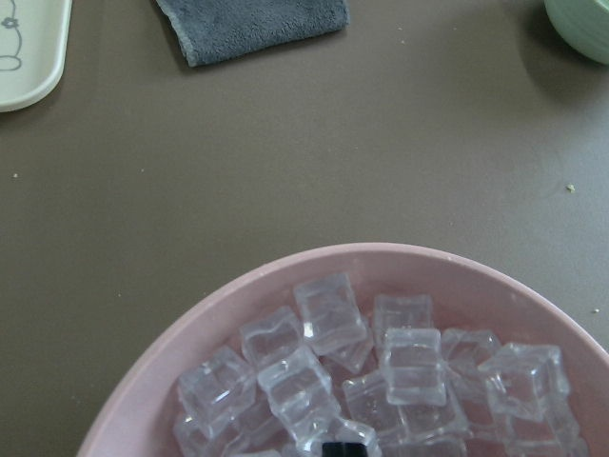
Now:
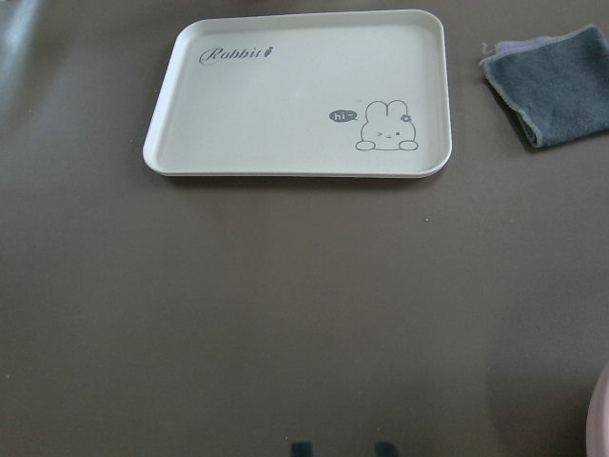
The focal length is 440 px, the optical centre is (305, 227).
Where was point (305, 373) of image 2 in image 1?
out of view
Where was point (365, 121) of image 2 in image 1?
out of view
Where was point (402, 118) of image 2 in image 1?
[5, 23]
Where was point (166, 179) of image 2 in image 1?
out of view
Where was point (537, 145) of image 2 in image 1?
[190, 62]
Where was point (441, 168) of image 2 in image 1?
[42, 95]
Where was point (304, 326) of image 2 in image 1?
out of view
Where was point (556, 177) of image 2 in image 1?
[214, 107]
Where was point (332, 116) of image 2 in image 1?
out of view
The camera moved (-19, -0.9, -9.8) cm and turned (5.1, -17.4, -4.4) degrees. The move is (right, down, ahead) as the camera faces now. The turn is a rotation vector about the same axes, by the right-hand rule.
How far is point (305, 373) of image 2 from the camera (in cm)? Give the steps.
Same point in image 1: out of view, so can't triangulate
Depth by eye: about 34.6 cm
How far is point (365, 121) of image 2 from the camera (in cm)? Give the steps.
Same point in image 1: out of view, so can't triangulate
Depth by eye: about 44.7 cm
